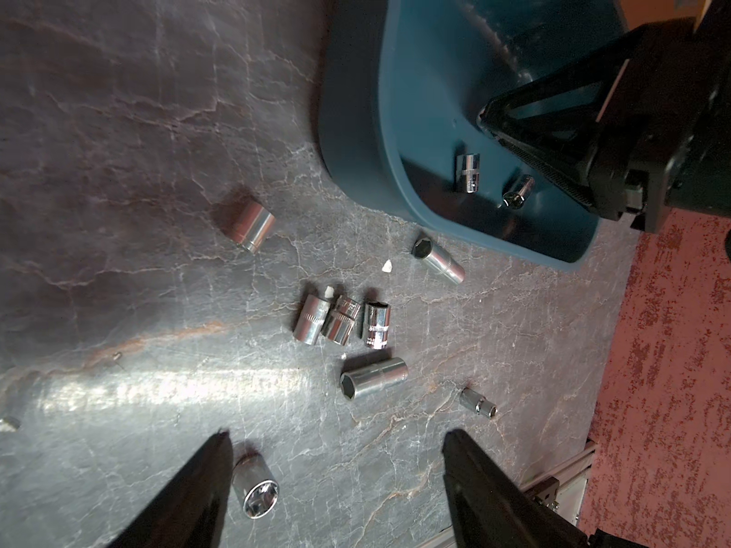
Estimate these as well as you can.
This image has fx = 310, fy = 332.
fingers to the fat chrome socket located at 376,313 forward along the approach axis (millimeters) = 99
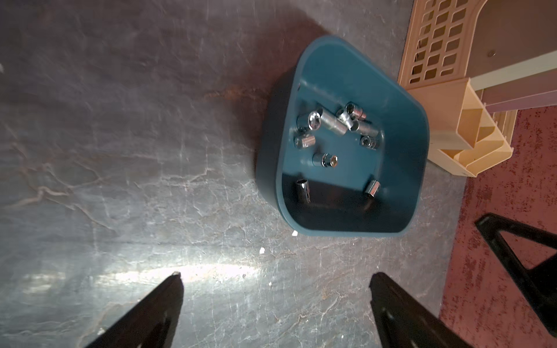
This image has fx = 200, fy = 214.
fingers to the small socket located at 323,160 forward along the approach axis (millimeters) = 152
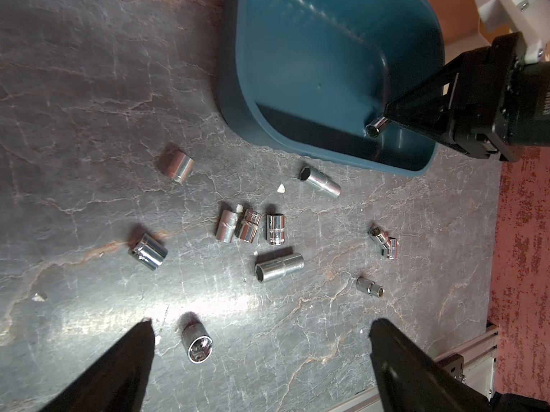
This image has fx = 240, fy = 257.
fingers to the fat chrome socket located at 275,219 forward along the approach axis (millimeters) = 125
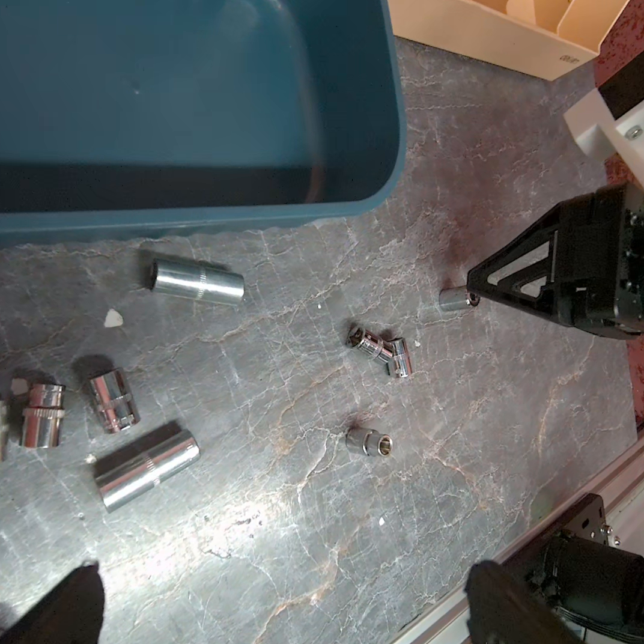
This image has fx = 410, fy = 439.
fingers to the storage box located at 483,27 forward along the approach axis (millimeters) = 328
